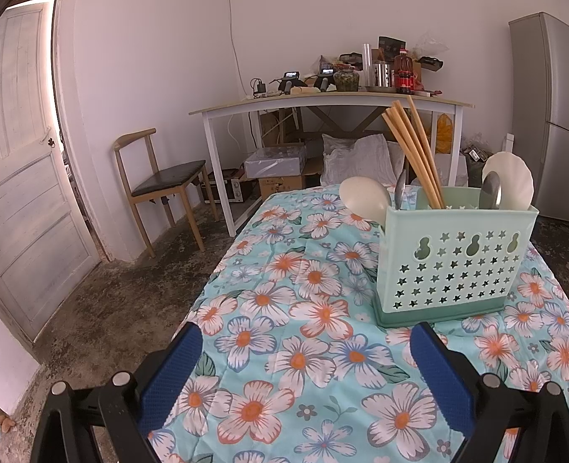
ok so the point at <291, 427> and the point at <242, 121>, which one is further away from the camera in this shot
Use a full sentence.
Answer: Comparing how far the point at <291, 427> and the point at <242, 121> are from the camera, the farther is the point at <242, 121>.
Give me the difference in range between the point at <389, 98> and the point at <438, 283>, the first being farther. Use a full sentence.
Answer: The depth gap between the point at <438, 283> and the farther point at <389, 98> is 56.4 cm.
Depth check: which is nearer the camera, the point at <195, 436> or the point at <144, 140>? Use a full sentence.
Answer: Between the point at <195, 436> and the point at <144, 140>, the one more in the foreground is the point at <195, 436>.
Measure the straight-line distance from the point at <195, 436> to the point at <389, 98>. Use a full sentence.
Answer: distance from the point at <195, 436> to the point at <389, 98> is roughly 101.2 cm
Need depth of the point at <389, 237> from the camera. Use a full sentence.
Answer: Judging by eye, the point at <389, 237> is 21.1 cm from the camera.
